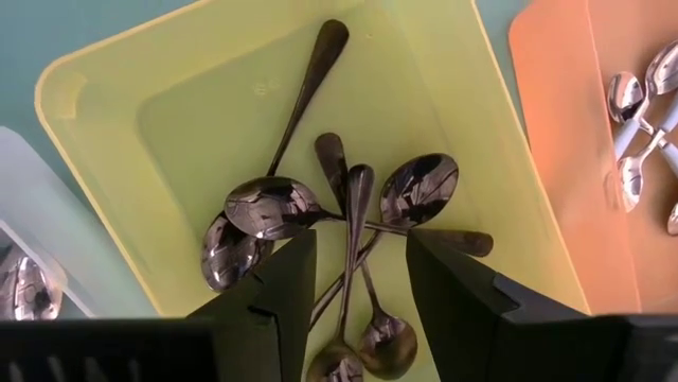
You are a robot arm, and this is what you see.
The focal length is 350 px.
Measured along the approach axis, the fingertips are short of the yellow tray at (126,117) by 9.5 centimeters.
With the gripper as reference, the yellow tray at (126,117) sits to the left.
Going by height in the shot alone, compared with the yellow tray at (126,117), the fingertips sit lower.
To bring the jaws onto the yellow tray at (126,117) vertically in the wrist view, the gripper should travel 2.8 centimeters up.
